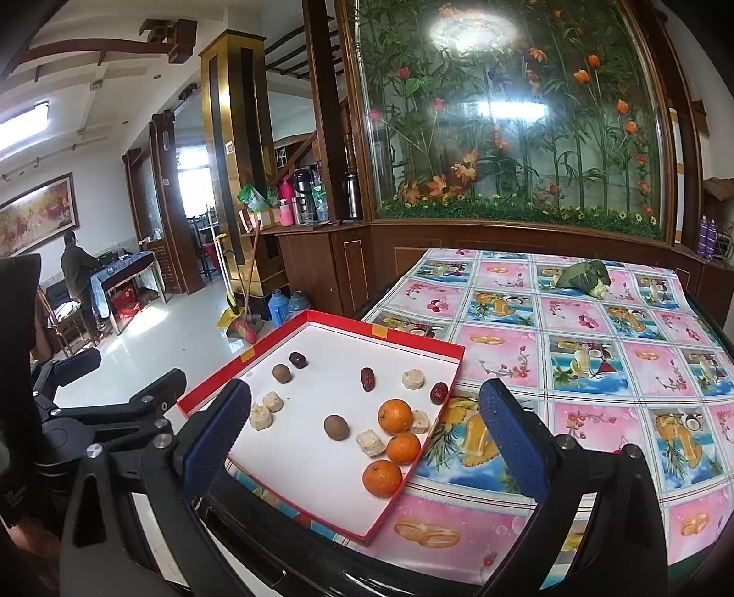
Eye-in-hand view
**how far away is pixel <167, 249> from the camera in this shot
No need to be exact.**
Around 305 centimeters.

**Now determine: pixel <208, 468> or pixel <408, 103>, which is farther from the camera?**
Pixel <408, 103>, I'd say.

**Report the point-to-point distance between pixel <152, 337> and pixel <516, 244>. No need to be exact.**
About 307 centimeters.

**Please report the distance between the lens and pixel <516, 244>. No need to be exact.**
I'd estimate 123 centimeters.

